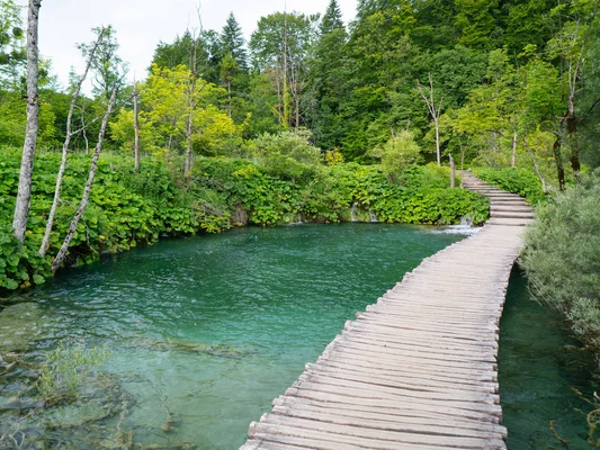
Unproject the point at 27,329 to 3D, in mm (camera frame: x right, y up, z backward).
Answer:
(-4547, -1737, -6804)

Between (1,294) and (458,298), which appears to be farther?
(1,294)

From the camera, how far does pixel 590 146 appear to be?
1029 cm

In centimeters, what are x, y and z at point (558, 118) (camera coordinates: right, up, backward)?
(741, 305, -1161)

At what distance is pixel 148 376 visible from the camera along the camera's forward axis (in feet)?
17.7

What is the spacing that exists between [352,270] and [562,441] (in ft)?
23.2

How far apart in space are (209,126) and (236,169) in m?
2.73

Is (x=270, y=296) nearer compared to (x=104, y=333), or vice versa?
(x=104, y=333)

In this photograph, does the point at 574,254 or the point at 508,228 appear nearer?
the point at 574,254

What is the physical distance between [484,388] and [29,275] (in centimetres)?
955

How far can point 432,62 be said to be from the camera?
33.2 m

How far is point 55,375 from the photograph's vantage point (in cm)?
524

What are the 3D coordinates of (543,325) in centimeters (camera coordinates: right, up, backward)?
(441, -183, -736)

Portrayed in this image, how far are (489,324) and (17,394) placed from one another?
19.9 ft

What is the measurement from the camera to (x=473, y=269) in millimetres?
8680

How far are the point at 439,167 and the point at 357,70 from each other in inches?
672

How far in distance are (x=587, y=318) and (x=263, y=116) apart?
93.1ft

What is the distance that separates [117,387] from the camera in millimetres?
5076

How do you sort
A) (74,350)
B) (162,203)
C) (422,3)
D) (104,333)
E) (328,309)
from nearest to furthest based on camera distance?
(74,350)
(104,333)
(328,309)
(162,203)
(422,3)

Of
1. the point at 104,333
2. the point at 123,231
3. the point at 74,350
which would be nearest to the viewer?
the point at 74,350

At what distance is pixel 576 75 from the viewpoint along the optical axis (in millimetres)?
10906

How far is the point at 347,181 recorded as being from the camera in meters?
20.5

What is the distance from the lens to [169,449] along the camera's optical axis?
3959mm
